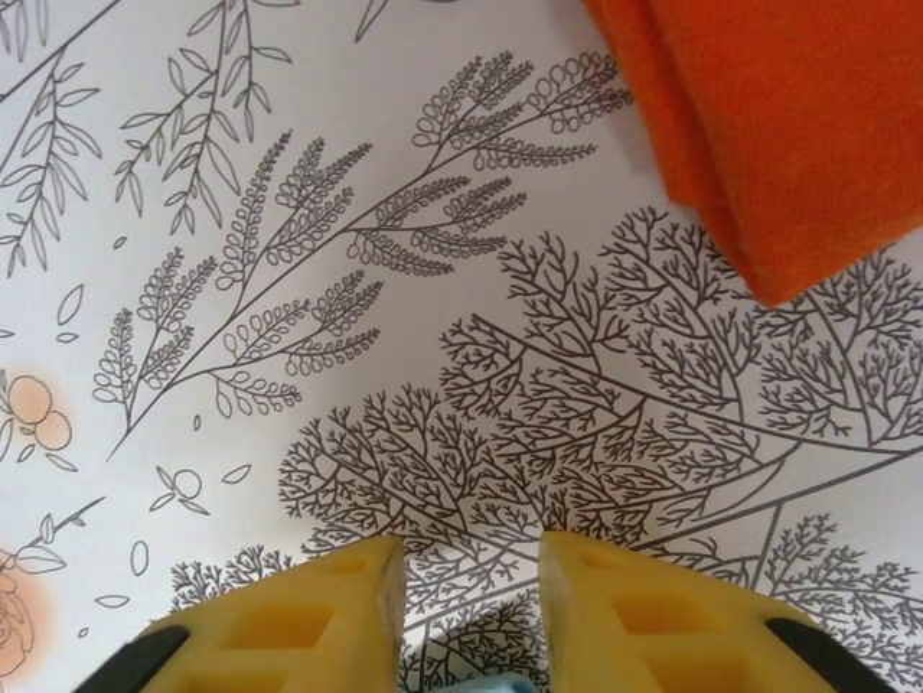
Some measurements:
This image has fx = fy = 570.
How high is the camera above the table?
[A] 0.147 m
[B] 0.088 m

[B] 0.088 m

